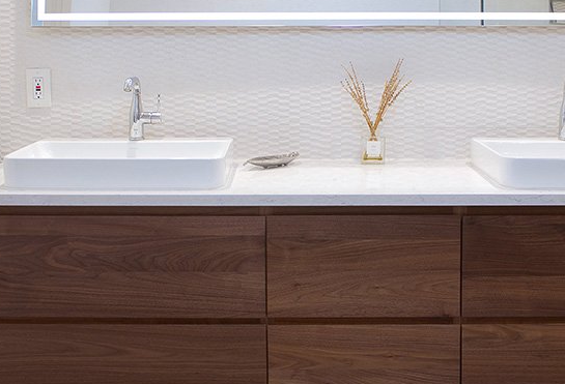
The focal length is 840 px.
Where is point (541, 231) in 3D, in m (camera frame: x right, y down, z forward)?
(0.62, 0.10, 1.99)

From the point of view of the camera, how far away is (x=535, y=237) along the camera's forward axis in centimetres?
200

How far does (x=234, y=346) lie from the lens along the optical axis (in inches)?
81.8

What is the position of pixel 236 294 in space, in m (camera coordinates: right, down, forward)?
(-0.11, 0.25, 2.06)

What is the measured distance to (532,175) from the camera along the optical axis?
6.60 feet

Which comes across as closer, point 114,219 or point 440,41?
point 114,219

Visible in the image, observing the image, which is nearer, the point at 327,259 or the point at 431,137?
the point at 327,259

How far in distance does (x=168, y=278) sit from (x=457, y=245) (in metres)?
0.70

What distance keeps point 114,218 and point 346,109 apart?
2.74 feet

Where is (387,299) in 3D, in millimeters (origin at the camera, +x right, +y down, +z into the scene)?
(254, 261, 2035)

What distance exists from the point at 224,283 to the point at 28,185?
535 mm

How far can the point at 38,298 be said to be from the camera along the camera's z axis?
2089 millimetres

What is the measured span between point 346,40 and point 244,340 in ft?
3.18

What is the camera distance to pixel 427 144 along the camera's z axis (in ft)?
8.32

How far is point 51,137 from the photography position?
2584 mm

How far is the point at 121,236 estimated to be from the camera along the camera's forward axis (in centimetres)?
205

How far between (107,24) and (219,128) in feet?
1.49

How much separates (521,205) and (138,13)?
126 centimetres

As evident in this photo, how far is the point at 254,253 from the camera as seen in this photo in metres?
2.04

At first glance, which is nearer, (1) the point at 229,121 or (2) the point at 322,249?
(2) the point at 322,249

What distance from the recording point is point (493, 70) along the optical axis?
250cm
